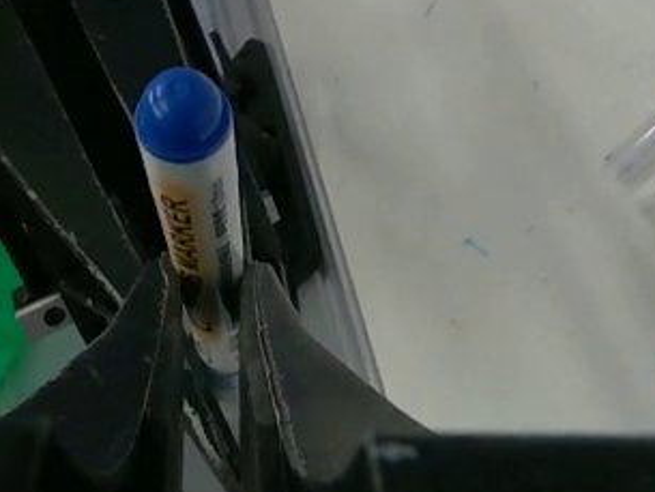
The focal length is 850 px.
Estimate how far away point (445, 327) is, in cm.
39.8
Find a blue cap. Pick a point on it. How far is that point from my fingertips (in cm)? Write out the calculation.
Where the fingertips would meet: at (213, 227), depth ≈ 14.9 cm
Blue cap: at (183, 117), depth ≈ 10.3 cm
Ahead = object depth − fingertip depth = 10.3 − 14.9 = -4.6 cm
Right of the fingertips ≈ -0.3 cm
Down from the fingertips ≈ -1.9 cm
Total distance = √(ahead² + right² + down²) = √((-4.6)² + (-0.3)² + (-1.9)²) = 5.0 cm
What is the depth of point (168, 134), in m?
0.103
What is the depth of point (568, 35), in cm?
38.2
